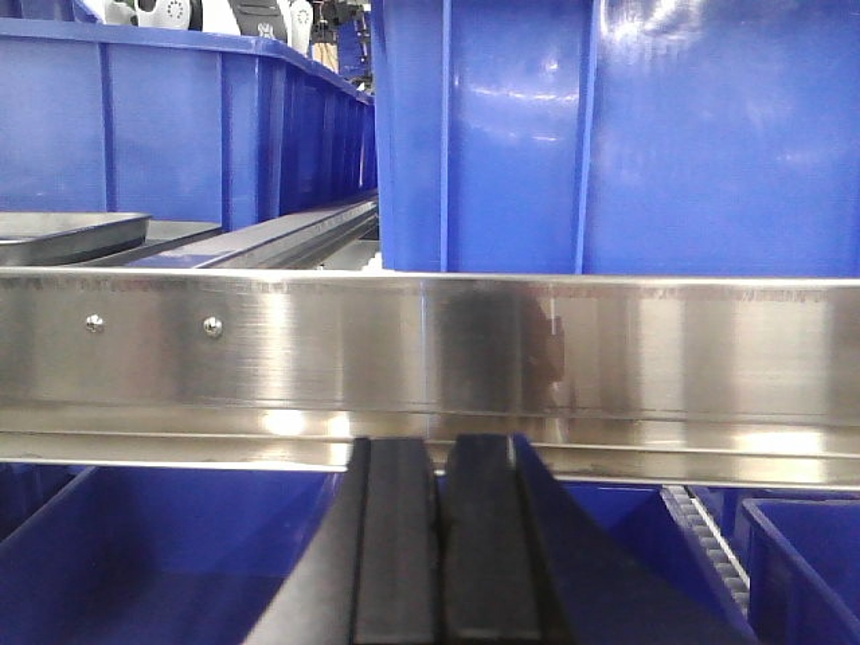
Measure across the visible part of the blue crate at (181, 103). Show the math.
True size: about 14.9 cm
Edge pixels: (171, 218), (188, 32)
Size in pixels = sqrt((188 - 171)^2 + (218 - 32)^2) = 187 px
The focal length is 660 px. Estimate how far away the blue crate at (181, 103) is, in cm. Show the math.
Depth = focal length * true size / size in pixels = 660 * 14.9 / 187 = 52.6 cm
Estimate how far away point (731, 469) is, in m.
0.32
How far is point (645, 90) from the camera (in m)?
0.30
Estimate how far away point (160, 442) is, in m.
0.34
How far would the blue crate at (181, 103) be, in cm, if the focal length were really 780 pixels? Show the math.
Depth = focal length * true size / size in pixels = 780 * 14.9 / 187 = 62.1 cm
